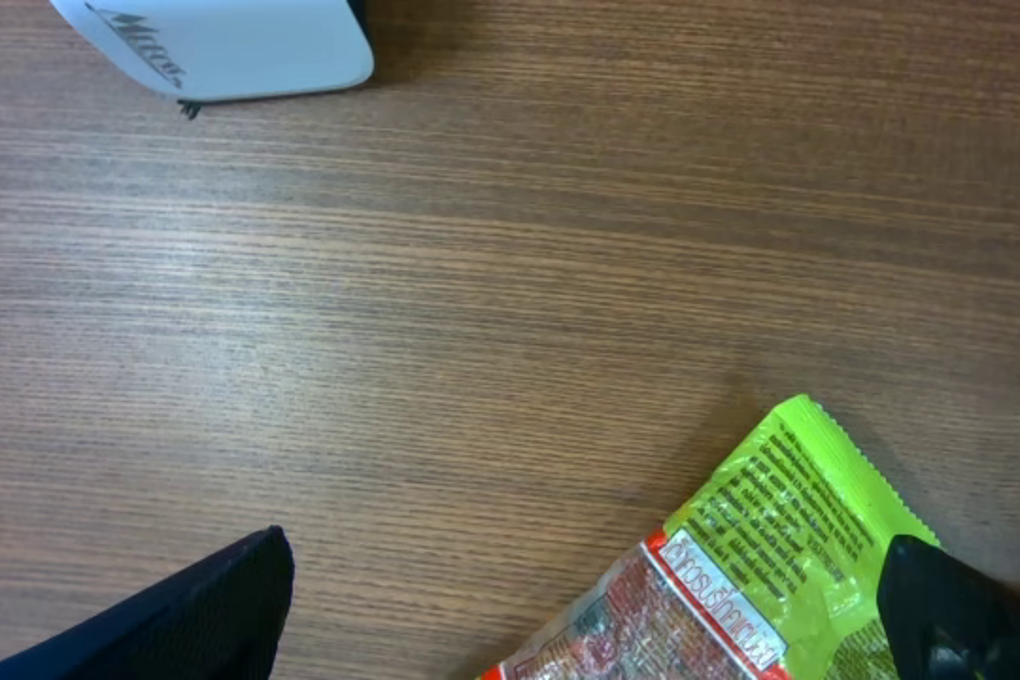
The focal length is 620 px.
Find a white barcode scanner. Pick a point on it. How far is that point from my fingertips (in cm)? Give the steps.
Where the fingertips would meet: at (584, 563), depth ≈ 9.5 cm
White barcode scanner: at (210, 50), depth ≈ 20.9 cm
Ahead = object depth - fingertip depth = 20.9 - 9.5 = 11.4 cm
Right of the fingertips ≈ -12.9 cm
Down from the fingertips ≈ -13.4 cm
Total distance = sqrt(ahead^2 + right^2 + down^2) = sqrt(11.4^2 + (-12.9)^2 + (-13.4)^2) = 21.8 cm
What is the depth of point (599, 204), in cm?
23.3
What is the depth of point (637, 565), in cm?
20.7
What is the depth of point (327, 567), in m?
0.23
